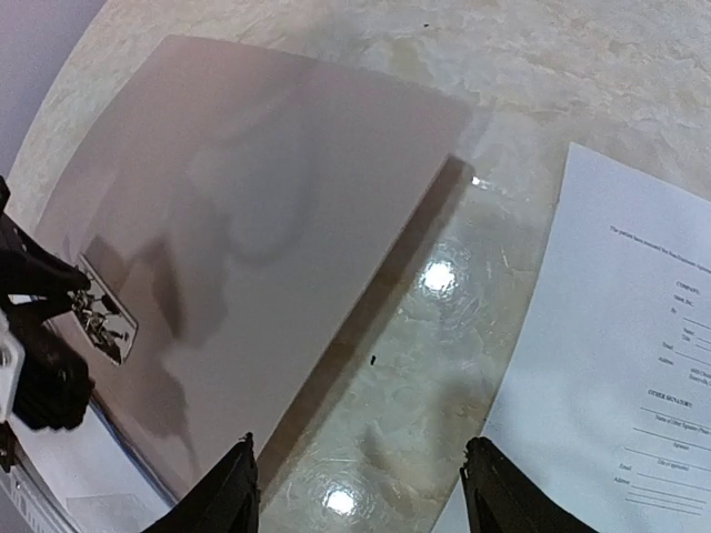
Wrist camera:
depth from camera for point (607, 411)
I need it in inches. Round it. I'd say 7 in.
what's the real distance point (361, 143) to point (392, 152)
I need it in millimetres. approx 21 mm
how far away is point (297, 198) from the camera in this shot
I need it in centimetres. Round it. Maybe 24 cm.
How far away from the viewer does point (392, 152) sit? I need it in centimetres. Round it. Roughly 24 cm from the viewpoint.
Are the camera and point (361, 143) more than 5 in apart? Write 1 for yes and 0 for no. 1
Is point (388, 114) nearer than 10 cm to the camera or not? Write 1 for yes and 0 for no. 0
